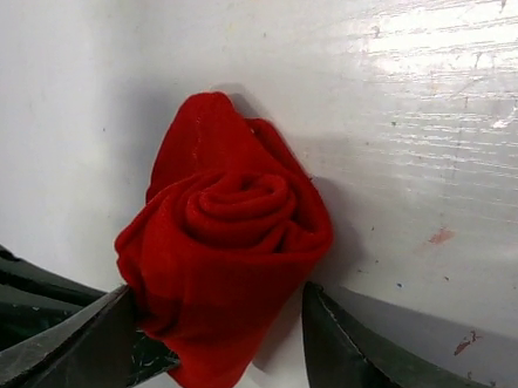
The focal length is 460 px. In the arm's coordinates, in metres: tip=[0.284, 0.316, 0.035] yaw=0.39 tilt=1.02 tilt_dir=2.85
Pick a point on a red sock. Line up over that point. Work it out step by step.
Red sock: pixel (225, 245)
Spot straight below the gripper: (274, 280)
Error right in the image: about 0.015 m, ignoring height (the point only appears left of the landing spot because of the viewpoint)
Error up in the image: about 0.023 m
Image right, in the arm's axes = (cos(yaw), sin(yaw)) = (cos(0.39), sin(0.39)) = (0.925, 0.380)
Image up, in the arm's axes = (-sin(yaw), cos(yaw)) = (-0.380, 0.925)
Move = error right * image right + error up * image up = 0.015 * (0.925, 0.380) + 0.023 * (-0.380, 0.925) = (0.005, 0.027) m
New position = tip + move = (0.284, 0.316) + (0.005, 0.027) = (0.289, 0.343) m
Distance to move = sqrt(0.005^2 + 0.027^2) = 0.027 m
Lined up before moving (within 0.02 m)? 0.027 >= 0.02, so no
